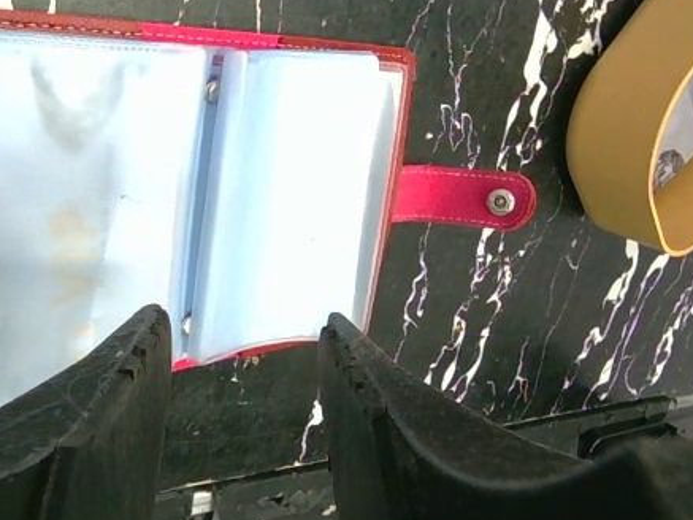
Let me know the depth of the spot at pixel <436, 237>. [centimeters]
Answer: 28.3 cm
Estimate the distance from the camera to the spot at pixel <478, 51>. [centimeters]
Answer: 25.9 cm
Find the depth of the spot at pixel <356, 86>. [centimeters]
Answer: 21.0 cm
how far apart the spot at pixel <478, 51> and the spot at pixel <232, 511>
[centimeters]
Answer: 19.6 cm
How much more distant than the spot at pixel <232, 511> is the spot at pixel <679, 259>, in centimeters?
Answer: 19.8 cm
